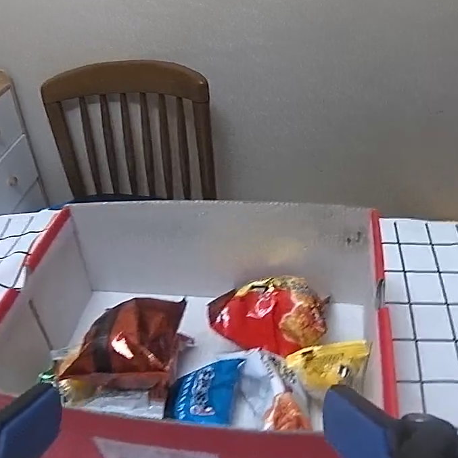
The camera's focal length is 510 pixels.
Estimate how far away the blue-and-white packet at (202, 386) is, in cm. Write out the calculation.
Actual span ≈ 4.5 cm
Edge pixels: (177, 380), (237, 394)
Span in the image = √((237 - 177)² + (394 - 380)²) = 62 px
Depth = focal length × actual span / span in the image = 510 × 4.5 / 62 = 37.0 cm
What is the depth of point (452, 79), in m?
1.022
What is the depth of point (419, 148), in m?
1.153
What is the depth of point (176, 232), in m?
0.447
